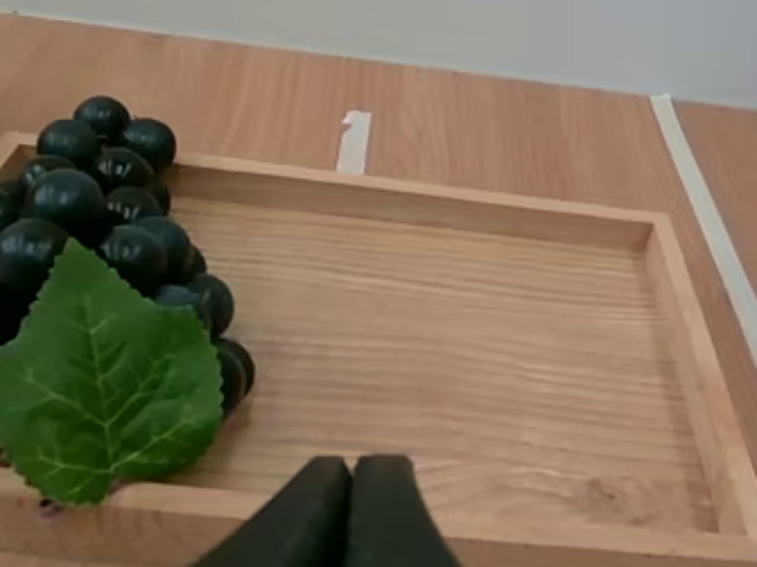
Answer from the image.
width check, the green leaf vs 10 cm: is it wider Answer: no
